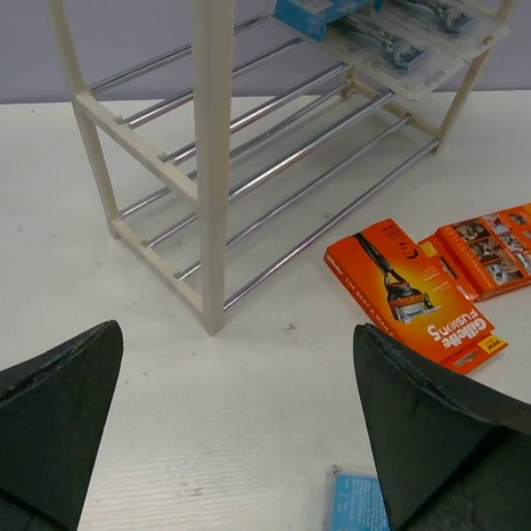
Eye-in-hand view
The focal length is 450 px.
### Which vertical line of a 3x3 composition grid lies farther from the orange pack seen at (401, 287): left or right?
left

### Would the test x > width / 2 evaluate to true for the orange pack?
yes

